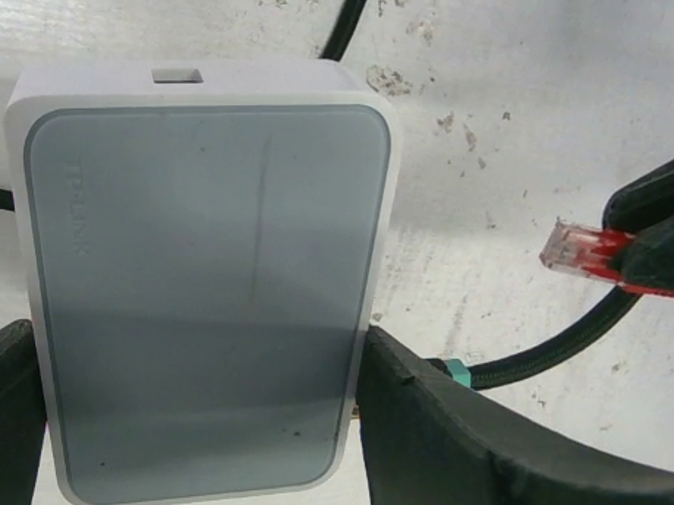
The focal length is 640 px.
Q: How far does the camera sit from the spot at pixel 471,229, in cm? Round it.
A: 30 cm
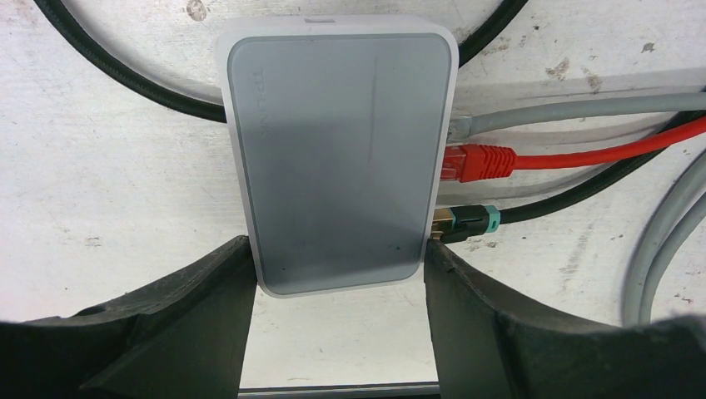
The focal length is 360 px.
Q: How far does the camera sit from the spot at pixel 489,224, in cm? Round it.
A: 16 cm
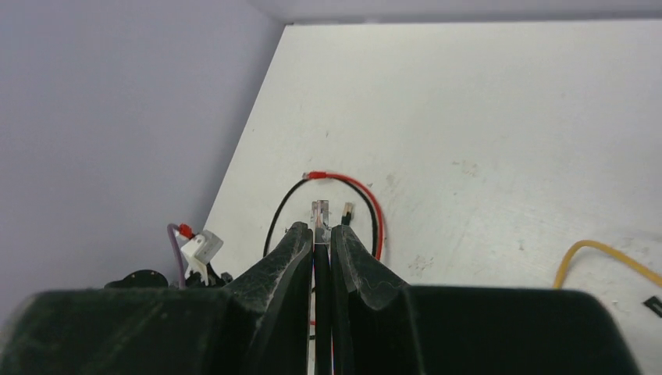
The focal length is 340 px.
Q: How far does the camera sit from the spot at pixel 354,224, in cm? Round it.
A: 55 cm
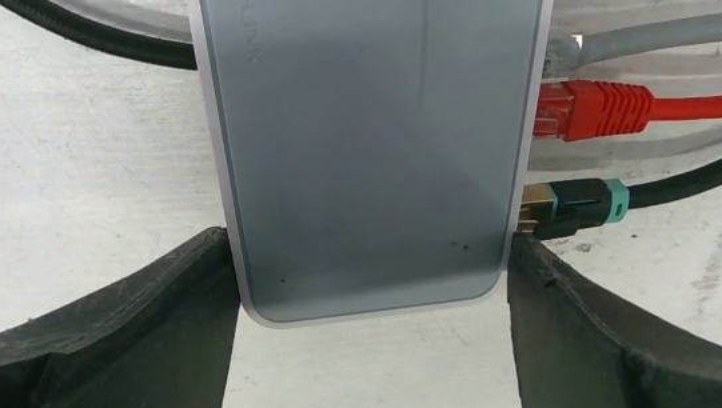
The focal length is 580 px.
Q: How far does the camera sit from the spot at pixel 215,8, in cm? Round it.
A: 10 cm
